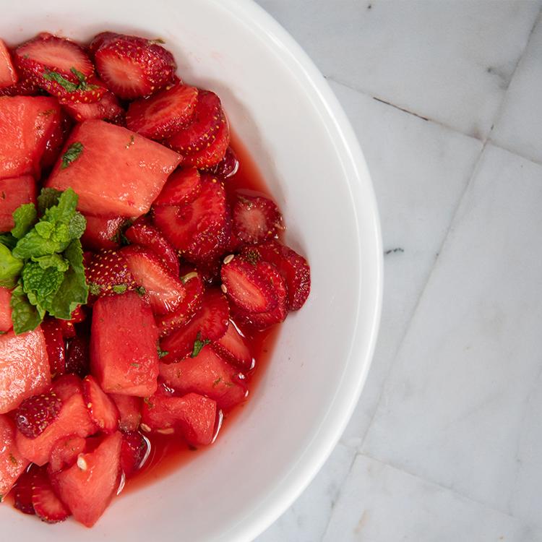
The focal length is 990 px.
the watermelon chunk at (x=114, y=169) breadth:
4.4 centimeters.
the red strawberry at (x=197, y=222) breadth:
3.1 centimeters.
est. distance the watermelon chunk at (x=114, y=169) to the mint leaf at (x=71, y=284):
4.7 centimeters.
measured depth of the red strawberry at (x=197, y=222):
40.5 centimeters.
